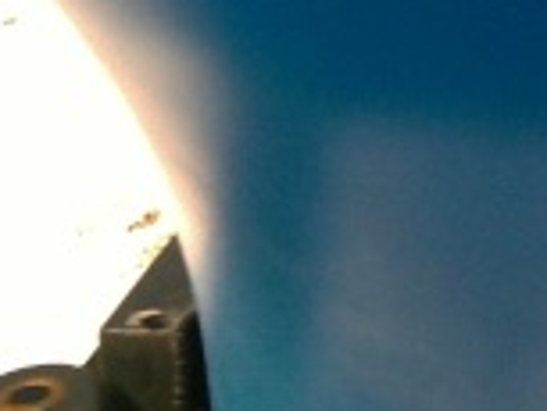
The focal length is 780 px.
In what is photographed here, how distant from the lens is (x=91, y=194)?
0.232m

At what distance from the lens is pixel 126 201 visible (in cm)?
22.9

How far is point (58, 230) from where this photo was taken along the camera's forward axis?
22.3cm

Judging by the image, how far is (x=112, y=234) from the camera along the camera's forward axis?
219mm

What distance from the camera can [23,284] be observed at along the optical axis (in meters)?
0.209

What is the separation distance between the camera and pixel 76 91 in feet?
0.903

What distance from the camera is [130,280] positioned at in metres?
0.205

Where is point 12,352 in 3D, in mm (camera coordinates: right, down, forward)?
(-59, 34, 193)

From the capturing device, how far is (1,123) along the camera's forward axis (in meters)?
0.266

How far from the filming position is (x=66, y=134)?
257mm
